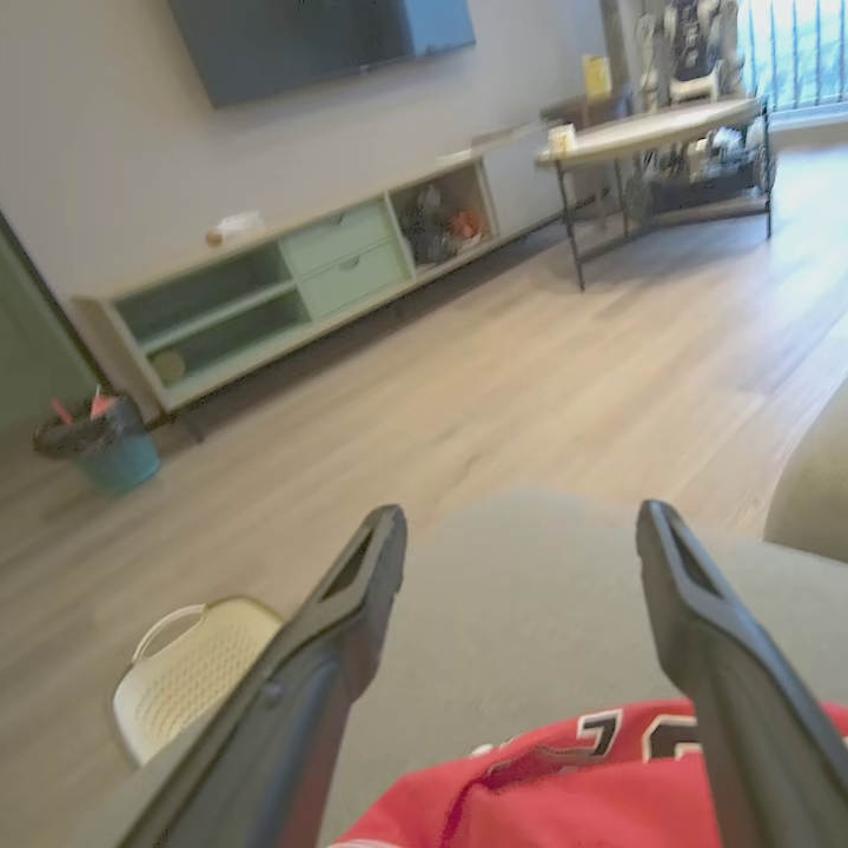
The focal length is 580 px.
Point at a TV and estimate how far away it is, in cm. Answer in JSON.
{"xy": [271, 45], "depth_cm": 180.9}
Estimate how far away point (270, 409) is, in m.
1.870
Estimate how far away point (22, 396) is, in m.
2.252
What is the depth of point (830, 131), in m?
2.583
